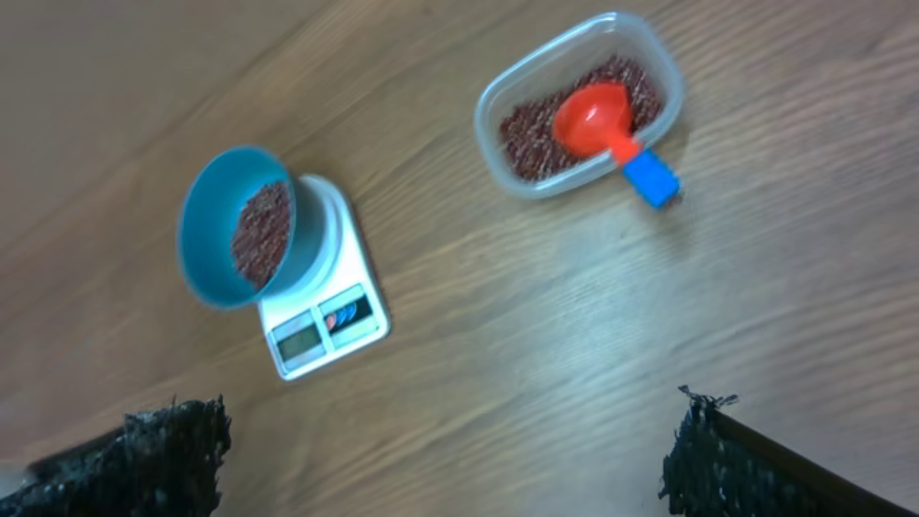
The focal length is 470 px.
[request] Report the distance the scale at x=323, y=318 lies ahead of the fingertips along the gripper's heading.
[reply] 0.368m
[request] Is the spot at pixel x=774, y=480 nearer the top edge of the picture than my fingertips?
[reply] no
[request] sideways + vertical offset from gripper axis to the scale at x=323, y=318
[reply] 0.148m left / 0.205m down
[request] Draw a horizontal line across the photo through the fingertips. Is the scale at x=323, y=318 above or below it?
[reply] above
